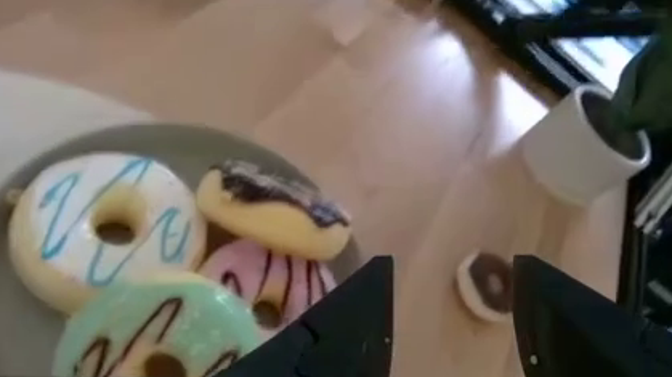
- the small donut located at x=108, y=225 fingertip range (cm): 20.1
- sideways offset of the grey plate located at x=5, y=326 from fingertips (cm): left 17.1
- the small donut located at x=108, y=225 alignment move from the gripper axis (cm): left 14.6 and down 4.7
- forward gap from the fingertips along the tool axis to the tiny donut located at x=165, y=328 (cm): 7.4
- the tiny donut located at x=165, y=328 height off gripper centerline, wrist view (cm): down 6.5
